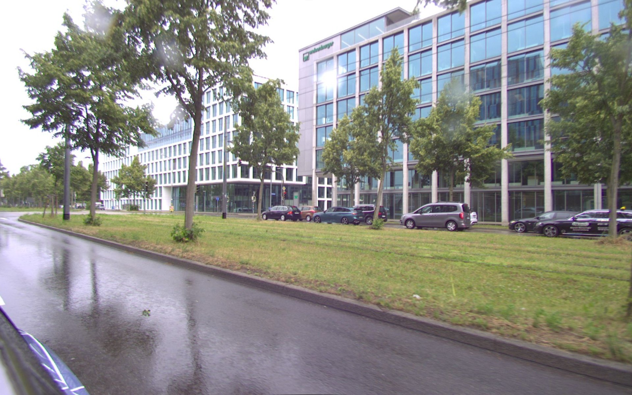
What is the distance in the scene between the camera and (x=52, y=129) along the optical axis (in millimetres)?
15181

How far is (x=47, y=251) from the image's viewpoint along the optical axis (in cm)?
950

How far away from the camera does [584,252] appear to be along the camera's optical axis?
9.19 metres

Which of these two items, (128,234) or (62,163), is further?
(62,163)

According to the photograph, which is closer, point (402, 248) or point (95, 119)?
point (402, 248)

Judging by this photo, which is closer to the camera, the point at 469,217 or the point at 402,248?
the point at 402,248

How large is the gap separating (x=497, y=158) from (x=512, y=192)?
13.5 m

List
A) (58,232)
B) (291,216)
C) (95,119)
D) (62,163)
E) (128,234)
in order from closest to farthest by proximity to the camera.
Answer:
(128,234) → (58,232) → (95,119) → (62,163) → (291,216)

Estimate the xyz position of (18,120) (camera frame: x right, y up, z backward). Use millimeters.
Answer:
(-12806, 3209, -14355)

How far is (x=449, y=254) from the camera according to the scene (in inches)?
337

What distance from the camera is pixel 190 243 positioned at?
9598 millimetres

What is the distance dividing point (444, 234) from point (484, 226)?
15534mm

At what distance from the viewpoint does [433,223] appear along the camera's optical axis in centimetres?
2103

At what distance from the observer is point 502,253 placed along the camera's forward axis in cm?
890

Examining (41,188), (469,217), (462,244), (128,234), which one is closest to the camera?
(462,244)

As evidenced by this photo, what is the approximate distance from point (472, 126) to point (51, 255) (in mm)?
27625

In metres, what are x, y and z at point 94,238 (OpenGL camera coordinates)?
(-7.73, -1.47, -11.71)

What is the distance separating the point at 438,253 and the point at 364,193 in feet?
131

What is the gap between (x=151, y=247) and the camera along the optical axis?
895 cm

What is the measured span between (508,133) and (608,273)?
33.2m

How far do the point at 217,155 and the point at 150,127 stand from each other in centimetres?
5782

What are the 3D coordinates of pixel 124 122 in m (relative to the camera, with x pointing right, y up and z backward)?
(-8.96, 3.45, -15.75)

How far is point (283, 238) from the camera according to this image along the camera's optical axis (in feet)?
40.6
